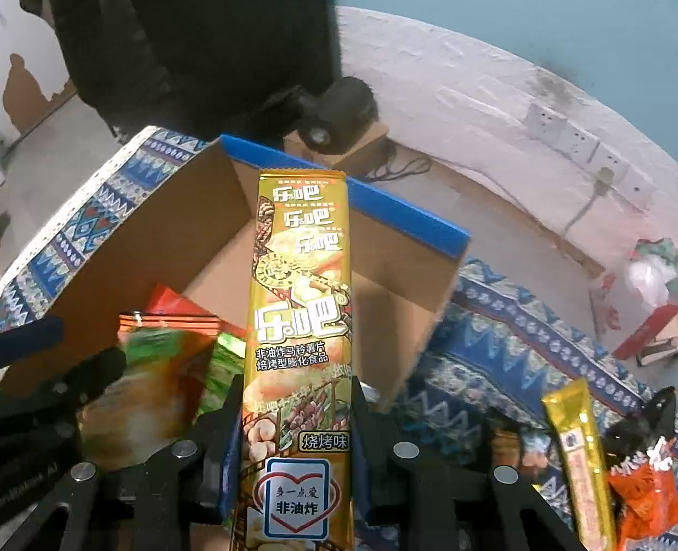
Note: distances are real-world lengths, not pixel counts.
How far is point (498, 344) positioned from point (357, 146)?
0.677m

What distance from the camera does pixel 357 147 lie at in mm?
812

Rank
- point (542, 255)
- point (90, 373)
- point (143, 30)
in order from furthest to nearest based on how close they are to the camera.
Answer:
point (542, 255), point (143, 30), point (90, 373)

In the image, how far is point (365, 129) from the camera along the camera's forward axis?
84.5cm

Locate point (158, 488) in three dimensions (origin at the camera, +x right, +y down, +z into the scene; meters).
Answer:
(-0.038, 0.046, 0.055)

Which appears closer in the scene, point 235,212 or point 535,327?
point 535,327

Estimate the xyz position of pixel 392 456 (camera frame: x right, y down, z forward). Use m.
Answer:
(0.014, 0.044, 0.075)

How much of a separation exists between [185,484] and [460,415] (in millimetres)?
222

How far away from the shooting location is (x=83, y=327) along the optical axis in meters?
0.215

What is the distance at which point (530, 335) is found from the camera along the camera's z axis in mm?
266

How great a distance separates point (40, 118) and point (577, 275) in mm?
2899

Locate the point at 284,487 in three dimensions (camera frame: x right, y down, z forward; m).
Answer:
(-0.014, 0.059, 0.081)

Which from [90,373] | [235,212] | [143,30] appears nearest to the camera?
[90,373]

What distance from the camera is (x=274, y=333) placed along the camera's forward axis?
4.07 inches

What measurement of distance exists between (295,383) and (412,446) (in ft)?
0.129

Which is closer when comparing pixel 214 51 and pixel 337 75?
pixel 214 51

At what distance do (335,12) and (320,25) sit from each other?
0.070 meters

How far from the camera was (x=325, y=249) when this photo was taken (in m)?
0.118

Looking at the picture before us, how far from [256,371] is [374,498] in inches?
2.04

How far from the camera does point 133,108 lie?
1.808 feet

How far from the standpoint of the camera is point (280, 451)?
0.086 metres

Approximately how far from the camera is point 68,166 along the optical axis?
3.537ft

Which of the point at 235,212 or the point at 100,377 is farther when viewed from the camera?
the point at 235,212
